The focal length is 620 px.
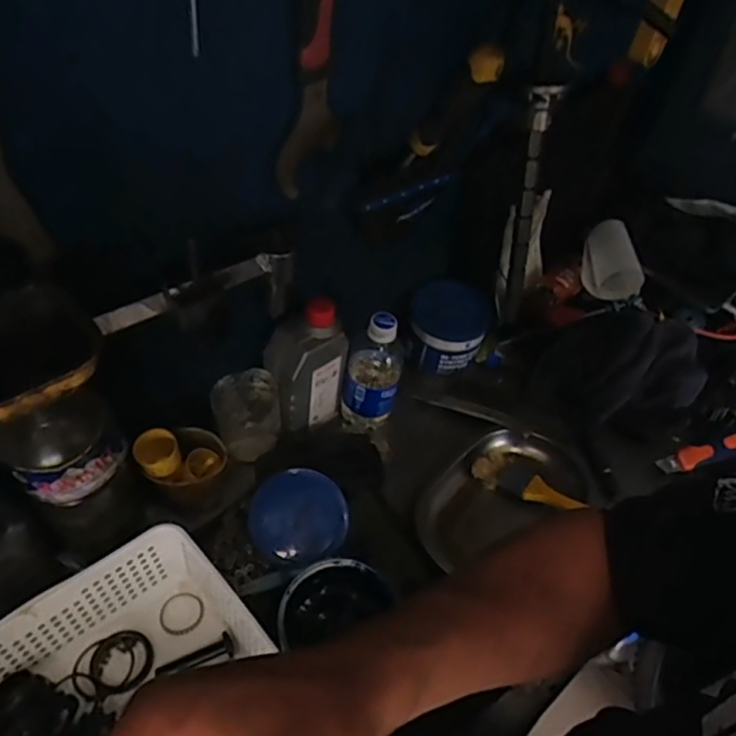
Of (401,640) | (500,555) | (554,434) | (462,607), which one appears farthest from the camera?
(554,434)

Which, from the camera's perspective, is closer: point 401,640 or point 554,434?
point 401,640

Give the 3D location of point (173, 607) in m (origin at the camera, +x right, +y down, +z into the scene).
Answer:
(-0.178, 0.219, 0.565)

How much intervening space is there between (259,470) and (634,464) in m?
0.432

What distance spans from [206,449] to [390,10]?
45.5cm

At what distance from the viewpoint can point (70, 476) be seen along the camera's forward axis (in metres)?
0.441

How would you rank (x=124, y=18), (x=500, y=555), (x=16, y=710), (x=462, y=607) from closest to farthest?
(x=462, y=607), (x=500, y=555), (x=124, y=18), (x=16, y=710)

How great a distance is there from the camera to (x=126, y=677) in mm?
519

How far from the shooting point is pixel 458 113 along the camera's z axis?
2.044 ft

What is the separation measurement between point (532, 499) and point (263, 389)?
1.048 feet

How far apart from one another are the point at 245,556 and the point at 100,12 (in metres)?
0.473

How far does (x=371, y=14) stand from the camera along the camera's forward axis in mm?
583

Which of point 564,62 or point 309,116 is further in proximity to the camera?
point 564,62

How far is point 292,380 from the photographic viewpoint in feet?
2.086

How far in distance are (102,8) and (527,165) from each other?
1.474ft

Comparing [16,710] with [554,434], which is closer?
[16,710]

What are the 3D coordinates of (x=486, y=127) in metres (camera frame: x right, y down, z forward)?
(0.124, -0.251, 0.642)

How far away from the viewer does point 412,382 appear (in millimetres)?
772

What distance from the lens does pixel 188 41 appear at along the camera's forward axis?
0.413 metres

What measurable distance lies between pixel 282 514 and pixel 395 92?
46.0 centimetres

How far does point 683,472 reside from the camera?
2.333ft

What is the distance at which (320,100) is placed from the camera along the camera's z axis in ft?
1.676

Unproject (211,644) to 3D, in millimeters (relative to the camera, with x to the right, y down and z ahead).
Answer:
(-133, 236, 527)
